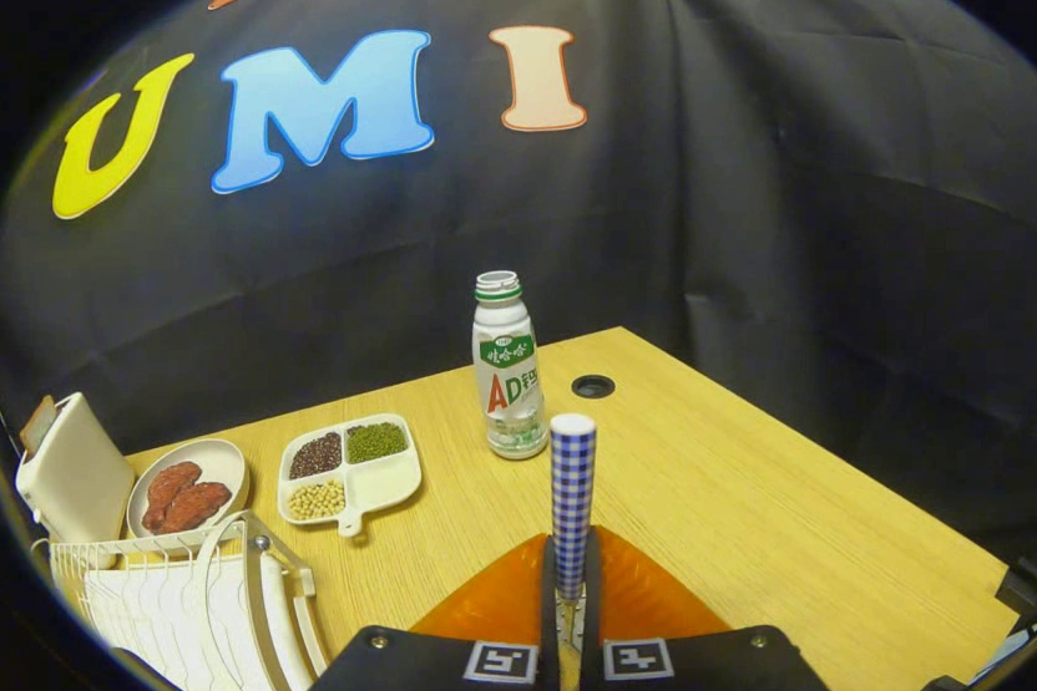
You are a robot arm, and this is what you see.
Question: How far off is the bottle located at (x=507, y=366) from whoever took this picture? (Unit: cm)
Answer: Maybe 33.9 cm.

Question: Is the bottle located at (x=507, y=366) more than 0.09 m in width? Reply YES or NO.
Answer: NO

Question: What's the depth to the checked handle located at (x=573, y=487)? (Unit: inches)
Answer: Around 4.1 in.

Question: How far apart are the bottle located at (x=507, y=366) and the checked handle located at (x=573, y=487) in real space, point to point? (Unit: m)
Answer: Just about 0.246 m.

